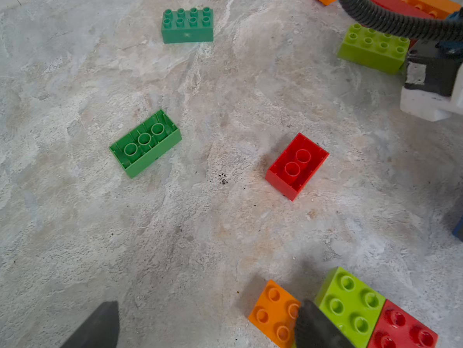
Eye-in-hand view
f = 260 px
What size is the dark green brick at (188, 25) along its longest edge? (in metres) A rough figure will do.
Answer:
roughly 0.06 metres
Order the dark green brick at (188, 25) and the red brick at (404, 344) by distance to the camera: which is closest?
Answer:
the red brick
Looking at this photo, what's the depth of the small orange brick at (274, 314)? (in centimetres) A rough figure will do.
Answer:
roughly 18 centimetres
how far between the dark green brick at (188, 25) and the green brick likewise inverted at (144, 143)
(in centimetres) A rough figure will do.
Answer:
roughly 15 centimetres
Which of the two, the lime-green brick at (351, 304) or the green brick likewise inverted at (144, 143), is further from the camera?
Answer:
the green brick likewise inverted
